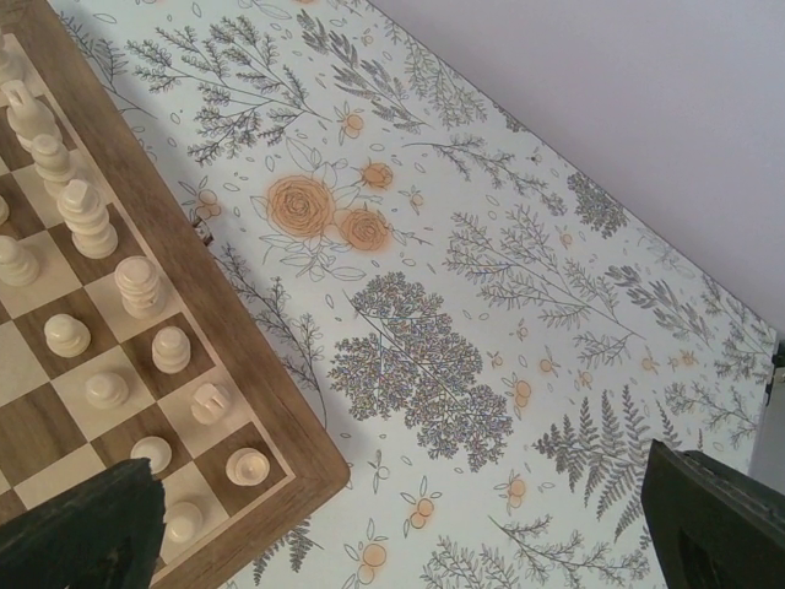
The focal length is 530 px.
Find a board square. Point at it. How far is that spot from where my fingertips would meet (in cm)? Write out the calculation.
Where the fingertips would meet: pixel (414, 486), depth ≈ 9.5 cm
Board square: pixel (31, 435), depth ≈ 21.3 cm
Forward = object depth − fingertip depth = 21.3 − 9.5 = 11.8 cm
Right of the fingertips ≈ -15.4 cm
Down from the fingertips ≈ 2.1 cm
Total distance = √(forward² + right² + down²) = √(11.8² + (-15.4)² + 2.1²) = 19.5 cm
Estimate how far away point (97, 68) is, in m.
0.284
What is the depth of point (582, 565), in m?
0.318
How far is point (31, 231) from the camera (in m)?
0.231
